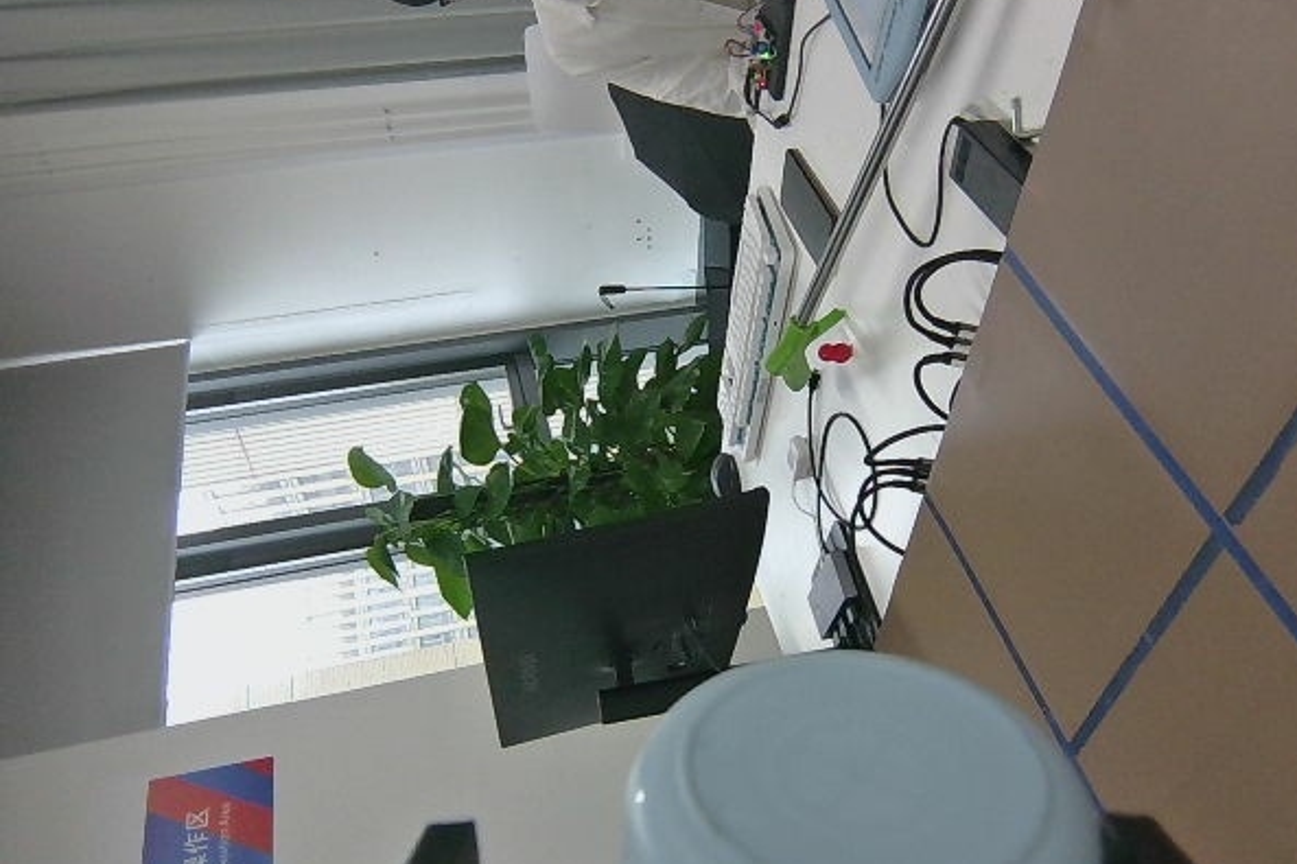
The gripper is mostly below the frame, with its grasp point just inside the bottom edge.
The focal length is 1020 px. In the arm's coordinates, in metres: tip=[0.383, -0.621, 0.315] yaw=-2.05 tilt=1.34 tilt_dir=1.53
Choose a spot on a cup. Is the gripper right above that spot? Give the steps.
Cup: at (856, 847)
Where the gripper would land: (779, 840)
Gap right in the image ≈ 0.018 m
Gap up in the image ≈ 0.018 m
Image right, in the arm's axes = (cos(yaw), sin(yaw)) = (cos(-2.05), sin(-2.05)) = (-0.461, -0.887)
Image up, in the arm's axes = (-sin(yaw), cos(yaw)) = (0.887, -0.461)
Move = gap right · image right + gap up · image up = 0.018 · (-0.461, -0.887) + 0.018 · (0.887, -0.461) = (0.008, -0.024) m
New position = tip + move = (0.383, -0.621) + (0.008, -0.024) = (0.391, -0.645) m
Distance to move = √(0.008² + (-0.024)²) = 0.025 m
Lined up (within 0.02 m)? 0.025 ≥ 0.02, so no
